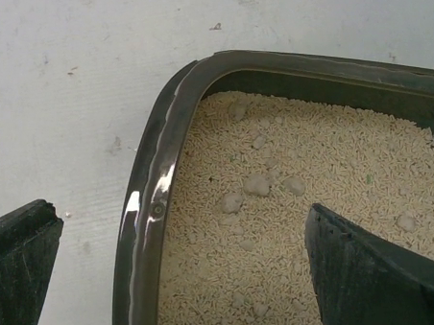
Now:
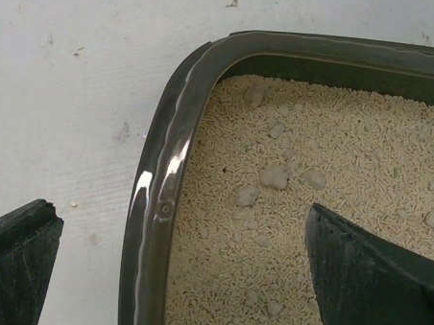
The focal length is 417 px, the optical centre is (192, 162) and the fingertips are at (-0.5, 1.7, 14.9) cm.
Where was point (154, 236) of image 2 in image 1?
[148, 236]
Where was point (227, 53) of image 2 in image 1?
[212, 69]
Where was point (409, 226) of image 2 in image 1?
[382, 228]
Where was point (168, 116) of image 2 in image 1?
[159, 127]
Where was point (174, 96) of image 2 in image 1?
[163, 109]
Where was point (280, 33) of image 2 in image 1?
[261, 51]
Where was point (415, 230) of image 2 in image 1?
[388, 232]
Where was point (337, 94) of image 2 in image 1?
[313, 108]
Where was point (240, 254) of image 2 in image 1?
[227, 258]
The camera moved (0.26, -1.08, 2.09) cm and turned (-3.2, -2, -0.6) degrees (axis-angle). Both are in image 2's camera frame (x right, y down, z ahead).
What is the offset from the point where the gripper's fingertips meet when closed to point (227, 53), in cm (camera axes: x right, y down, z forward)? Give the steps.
In image 1: (212, 69)
Lens distortion: small
Corrected for the turn = (212, 69) rotated by (3.2, 2, 0.6) degrees = (228, 44)
Disparity in y = 44 - 53 = -9 px, too small to triangulate
Estimated depth ≈ 23.6 cm
Right of the camera = (x - centre x) × depth / focal length = (227 - 192) × 23.6 / 417 = 2.0 cm
Down from the camera = (y - centre y) × depth / focal length = (53 - 162) × 23.6 / 417 = -6.2 cm
From the fingertips = (right, down, depth) - fingertips = (2.0, -6.2, 23.6) - (-0.5, 1.7, 14.9) = (2.5, -7.9, 8.7) cm
If I closed now, would that point be between the fingertips? no
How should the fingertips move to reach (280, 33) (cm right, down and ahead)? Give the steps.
In image 1: (261, 51)
Lens distortion: small
Corrected for the turn = (261, 51) rotated by (3.2, 2, 0.6) degrees = (279, 26)
Disparity in y = 26 - 33 = -7 px, too small to triangulate
Estimated depth ≈ 24.3 cm
Right of the camera = (x - centre x) × depth / focal length = (280 - 192) × 24.3 / 417 = 5.1 cm
Down from the camera = (y - centre y) × depth / focal length = (33 - 162) × 24.3 / 417 = -7.5 cm
From the fingertips = (right, down, depth) - fingertips = (5.1, -7.5, 24.3) - (-0.5, 1.7, 14.9) = (5.6, -9.2, 9.4) cm
If I closed now, would that point be between the fingertips? no
